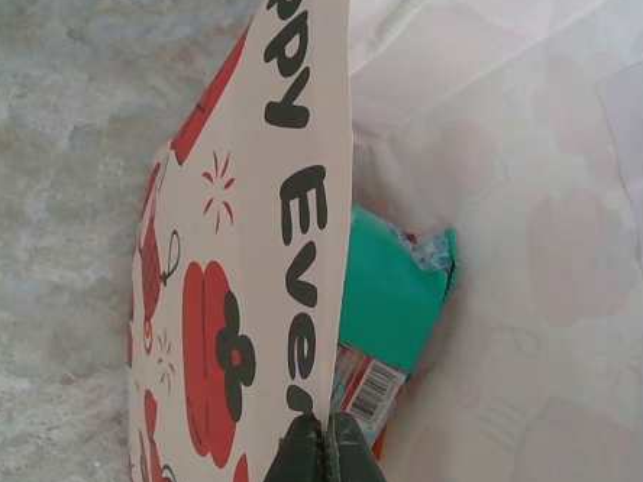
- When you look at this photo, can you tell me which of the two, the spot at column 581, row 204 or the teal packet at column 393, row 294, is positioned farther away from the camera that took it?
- The teal packet at column 393, row 294
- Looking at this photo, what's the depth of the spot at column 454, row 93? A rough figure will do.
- Roughly 26 cm
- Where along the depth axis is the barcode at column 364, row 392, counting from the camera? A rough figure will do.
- Roughly 27 cm
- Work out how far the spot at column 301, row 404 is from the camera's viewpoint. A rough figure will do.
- Roughly 10 cm
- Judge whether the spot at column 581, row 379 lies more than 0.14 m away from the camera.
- Yep
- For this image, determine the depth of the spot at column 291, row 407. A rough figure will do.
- Roughly 11 cm
